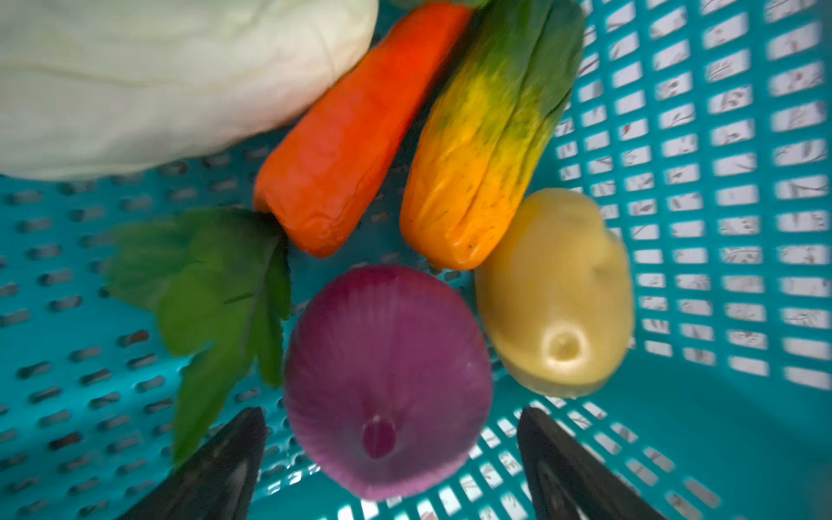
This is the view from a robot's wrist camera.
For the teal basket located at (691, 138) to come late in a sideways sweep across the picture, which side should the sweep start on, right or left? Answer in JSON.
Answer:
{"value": "left"}
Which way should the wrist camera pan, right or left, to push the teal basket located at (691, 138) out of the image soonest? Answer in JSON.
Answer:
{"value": "left"}
